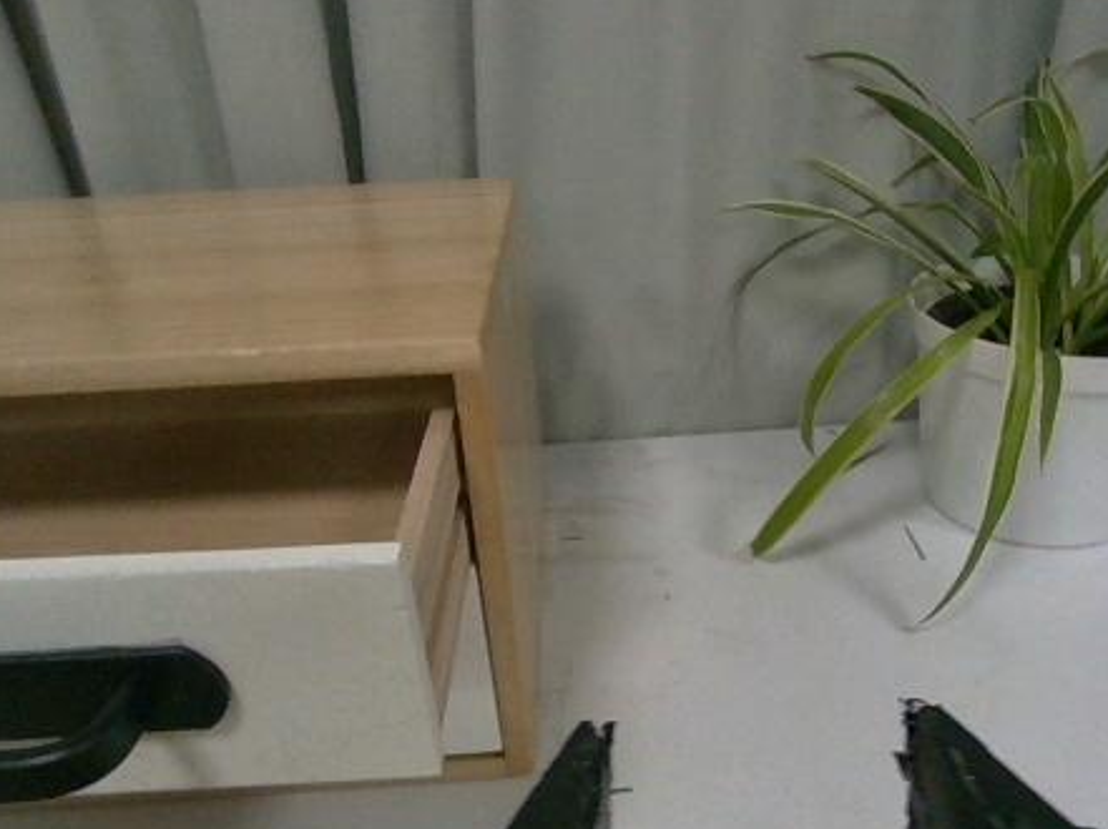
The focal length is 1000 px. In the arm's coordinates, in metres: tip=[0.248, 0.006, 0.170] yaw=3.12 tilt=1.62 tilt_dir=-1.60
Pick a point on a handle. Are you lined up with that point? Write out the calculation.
Handle: at (33, 712)
Where the gripper would land if lowered straight down: below the image
Error right in the image: about -0.168 m
Error up in the image: about 0.128 m
Image right, in the arm's axes = (cos(yaw), sin(yaw)) = (cos(3.12), sin(3.12)) = (-1.000, 0.022)
Image up, in the arm's axes = (-sin(yaw), cos(yaw)) = (-0.022, -1.000)
Move = error right * image right + error up * image up = -0.168 * (-1.000, 0.022) + 0.128 * (-0.022, -1.000) = (0.165, -0.132) m
Goal = tip + move = (0.248, 0.006) + (0.165, -0.132) = (0.413, -0.126) m
Distance to move = sqrt(0.165^2 + (-0.132)^2) = 0.211 m
Lined up (within 0.02 m)? 0.211 >= 0.02, so no
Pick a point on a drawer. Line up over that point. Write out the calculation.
Drawer: at (310, 654)
Where the gripper would land if lowered straight down: below the image
Error right in the image: about -0.094 m
Error up in the image: about 0.134 m
Image right, in the arm's axes = (cos(yaw), sin(yaw)) = (cos(3.12), sin(3.12)) = (-1.000, 0.022)
Image up, in the arm's axes = (-sin(yaw), cos(yaw)) = (-0.022, -1.000)
Move = error right * image right + error up * image up = -0.094 * (-1.000, 0.022) + 0.134 * (-0.022, -1.000) = (0.091, -0.136) m
Goal = tip + move = (0.248, 0.006) + (0.091, -0.136) = (0.339, -0.130) m
Distance to move = sqrt(0.091^2 + (-0.136)^2) = 0.164 m
Lined up before moving (within 0.02 m)? 0.164 >= 0.02, so no
